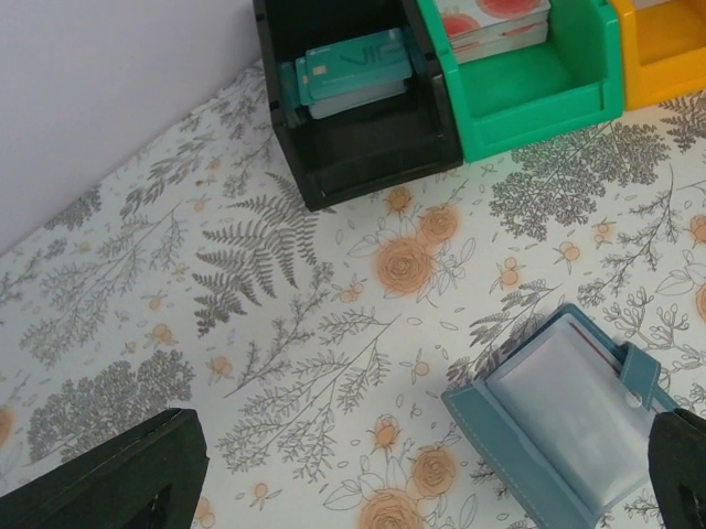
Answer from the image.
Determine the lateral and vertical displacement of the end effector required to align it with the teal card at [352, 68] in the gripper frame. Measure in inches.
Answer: 2.5 in left, then 2.0 in up
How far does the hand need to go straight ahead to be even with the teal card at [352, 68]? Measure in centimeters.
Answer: 36.3 cm
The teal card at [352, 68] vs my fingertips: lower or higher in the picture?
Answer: higher
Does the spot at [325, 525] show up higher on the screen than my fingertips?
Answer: no
